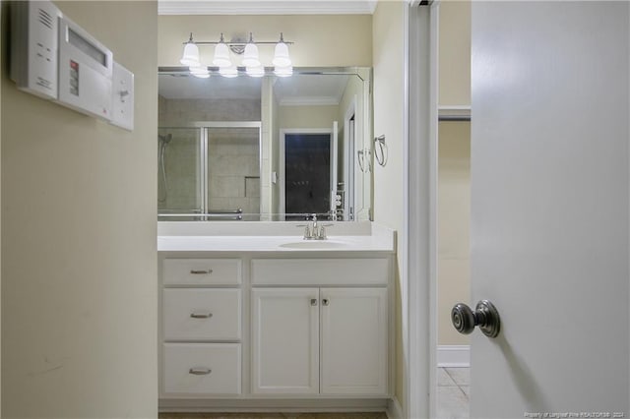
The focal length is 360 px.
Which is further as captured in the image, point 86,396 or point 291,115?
point 291,115

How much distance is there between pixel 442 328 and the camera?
2443mm

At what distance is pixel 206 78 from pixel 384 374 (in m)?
2.13

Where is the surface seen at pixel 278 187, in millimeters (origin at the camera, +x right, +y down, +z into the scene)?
(-253, -152, 2479)

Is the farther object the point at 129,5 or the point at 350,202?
the point at 350,202

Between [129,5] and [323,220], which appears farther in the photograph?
[323,220]

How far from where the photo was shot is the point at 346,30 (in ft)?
7.97

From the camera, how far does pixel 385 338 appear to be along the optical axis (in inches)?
71.6

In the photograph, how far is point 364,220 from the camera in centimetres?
244

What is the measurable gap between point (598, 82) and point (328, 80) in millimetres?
2189

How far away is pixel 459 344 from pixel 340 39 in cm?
221

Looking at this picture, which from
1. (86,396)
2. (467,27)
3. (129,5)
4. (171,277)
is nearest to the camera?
(86,396)

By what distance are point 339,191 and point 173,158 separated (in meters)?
1.14

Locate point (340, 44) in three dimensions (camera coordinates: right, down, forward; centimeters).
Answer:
(17, -111, 244)

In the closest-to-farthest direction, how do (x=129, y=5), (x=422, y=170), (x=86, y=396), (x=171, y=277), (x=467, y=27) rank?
(x=86, y=396) → (x=129, y=5) → (x=422, y=170) → (x=171, y=277) → (x=467, y=27)

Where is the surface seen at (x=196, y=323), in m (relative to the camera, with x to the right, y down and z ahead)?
(-0.59, 0.57, 1.81)

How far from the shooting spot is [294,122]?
2482 mm

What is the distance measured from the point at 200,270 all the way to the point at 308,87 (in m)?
1.42

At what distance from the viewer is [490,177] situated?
25.3 inches

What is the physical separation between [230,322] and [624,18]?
1.79 metres

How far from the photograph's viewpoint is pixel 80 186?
57 centimetres

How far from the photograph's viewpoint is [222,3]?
2.37 metres

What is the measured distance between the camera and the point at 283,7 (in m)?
2.39
